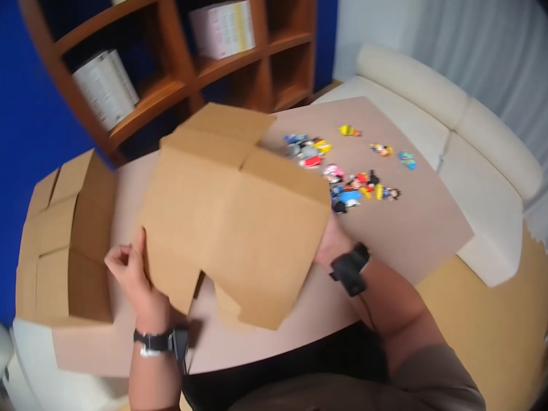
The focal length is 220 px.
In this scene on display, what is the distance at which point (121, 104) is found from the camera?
1.844 ft

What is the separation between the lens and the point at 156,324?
29.0 cm

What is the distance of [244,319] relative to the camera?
31.1 centimetres

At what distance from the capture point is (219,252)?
0.29m

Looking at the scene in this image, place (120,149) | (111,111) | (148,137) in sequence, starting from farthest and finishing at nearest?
(148,137)
(120,149)
(111,111)

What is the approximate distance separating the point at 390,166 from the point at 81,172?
81.8 centimetres

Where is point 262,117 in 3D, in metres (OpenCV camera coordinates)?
(-0.020, -0.158, 0.378)

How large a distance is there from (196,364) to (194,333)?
68 millimetres

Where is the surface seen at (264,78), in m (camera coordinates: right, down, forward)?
(-0.037, -0.589, 0.911)

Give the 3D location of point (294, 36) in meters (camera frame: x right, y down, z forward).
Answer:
(0.109, -0.799, 0.827)

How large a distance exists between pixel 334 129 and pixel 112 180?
26.90 inches

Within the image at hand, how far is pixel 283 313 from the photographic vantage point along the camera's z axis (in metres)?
0.32

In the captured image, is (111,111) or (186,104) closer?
(111,111)

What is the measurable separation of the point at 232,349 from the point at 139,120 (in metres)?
0.74

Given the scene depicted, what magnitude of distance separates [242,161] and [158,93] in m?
0.61

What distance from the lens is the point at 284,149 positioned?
58.8 centimetres

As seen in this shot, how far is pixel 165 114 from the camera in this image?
2.255 ft

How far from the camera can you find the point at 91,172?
425 millimetres

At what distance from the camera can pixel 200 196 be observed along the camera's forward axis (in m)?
0.30

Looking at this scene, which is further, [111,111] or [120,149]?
[120,149]

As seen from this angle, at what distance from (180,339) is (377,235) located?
45.0cm

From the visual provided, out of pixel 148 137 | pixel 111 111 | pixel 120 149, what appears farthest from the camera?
pixel 148 137
